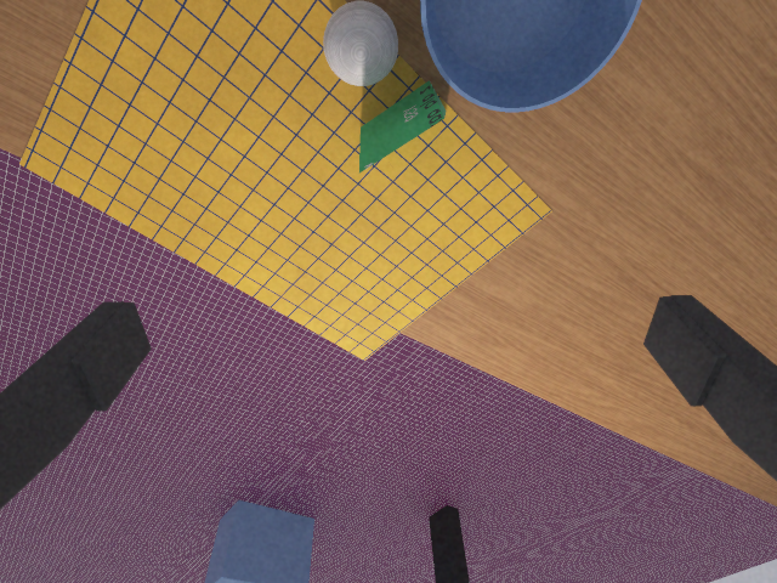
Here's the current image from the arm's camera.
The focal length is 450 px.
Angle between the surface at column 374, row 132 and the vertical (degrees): 0
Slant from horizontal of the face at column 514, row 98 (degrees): 84
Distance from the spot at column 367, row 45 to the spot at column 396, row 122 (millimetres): 47
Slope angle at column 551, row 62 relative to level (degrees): 69
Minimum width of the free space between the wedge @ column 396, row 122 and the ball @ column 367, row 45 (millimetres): 23
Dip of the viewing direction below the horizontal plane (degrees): 50
